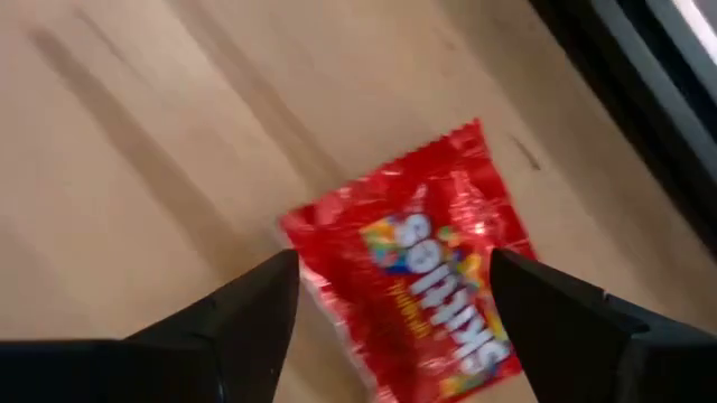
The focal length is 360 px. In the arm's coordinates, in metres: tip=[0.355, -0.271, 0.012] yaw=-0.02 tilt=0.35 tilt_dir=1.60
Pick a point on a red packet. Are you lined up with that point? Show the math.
Red packet: pixel (394, 239)
Where the gripper would land: (399, 259)
Offset right in the image ≈ -0.002 m
Offset up in the image ≈ 0.007 m
Image right, in the arm's axes = (cos(yaw), sin(yaw)) = (cos(-0.02), sin(-0.02)) = (1.000, -0.020)
Image up, in the arm's axes = (-sin(yaw), cos(yaw)) = (0.020, 1.000)
Move = offset right × image right + offset up × image up = -0.002 × (1.000, -0.020) + 0.007 × (0.020, 1.000) = (-0.002, 0.007) m
Target = tip + move = (0.355, -0.271) + (-0.002, 0.007) = (0.353, -0.264) m
Distance to move = √((-0.002)² + 0.007²) = 0.007 m
Lined up (within 0.02 m)? 0.007 < 0.02, so yes
